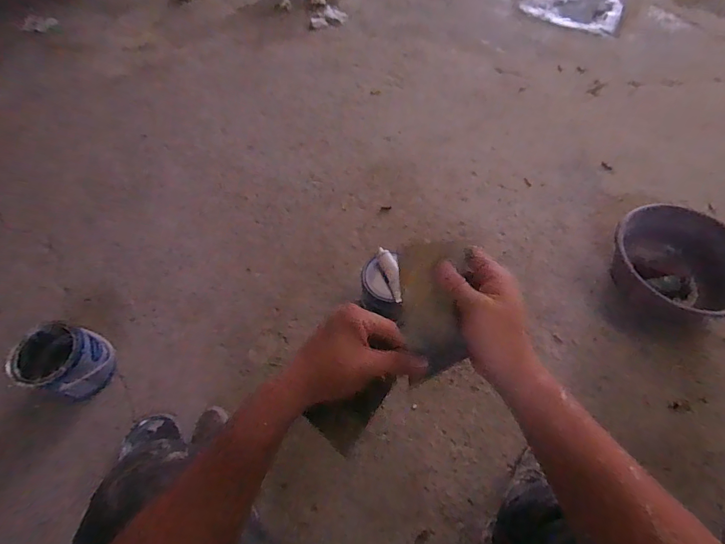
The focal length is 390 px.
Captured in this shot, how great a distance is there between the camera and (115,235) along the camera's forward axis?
131.4 centimetres

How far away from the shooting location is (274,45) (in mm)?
1769

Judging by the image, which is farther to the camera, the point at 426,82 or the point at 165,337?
the point at 426,82

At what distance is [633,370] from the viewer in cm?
101.0

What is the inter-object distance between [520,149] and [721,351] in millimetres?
845

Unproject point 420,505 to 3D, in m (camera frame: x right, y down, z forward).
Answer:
(0.131, 0.525, 0.883)

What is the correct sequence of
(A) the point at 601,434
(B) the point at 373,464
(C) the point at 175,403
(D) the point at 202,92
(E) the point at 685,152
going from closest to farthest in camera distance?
1. (A) the point at 601,434
2. (B) the point at 373,464
3. (C) the point at 175,403
4. (E) the point at 685,152
5. (D) the point at 202,92

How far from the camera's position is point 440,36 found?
178.6 cm

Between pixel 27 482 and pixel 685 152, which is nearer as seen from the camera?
pixel 27 482

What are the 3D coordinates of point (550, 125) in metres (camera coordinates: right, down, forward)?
(0.715, -0.559, 1.464)

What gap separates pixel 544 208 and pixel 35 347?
151.0cm

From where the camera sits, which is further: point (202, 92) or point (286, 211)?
point (202, 92)

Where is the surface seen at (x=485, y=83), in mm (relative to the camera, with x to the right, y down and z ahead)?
(515, -789, 1610)

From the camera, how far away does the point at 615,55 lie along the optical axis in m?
1.73

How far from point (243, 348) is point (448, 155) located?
944mm

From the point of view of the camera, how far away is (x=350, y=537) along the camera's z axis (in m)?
0.85

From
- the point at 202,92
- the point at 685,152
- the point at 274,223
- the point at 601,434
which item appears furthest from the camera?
the point at 202,92

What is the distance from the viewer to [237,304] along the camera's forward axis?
1141 millimetres

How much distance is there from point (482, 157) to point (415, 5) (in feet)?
3.63

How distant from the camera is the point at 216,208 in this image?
1.32m

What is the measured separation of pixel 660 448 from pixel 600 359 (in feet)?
0.75

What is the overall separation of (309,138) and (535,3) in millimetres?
1421

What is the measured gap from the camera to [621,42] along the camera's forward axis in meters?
1.77
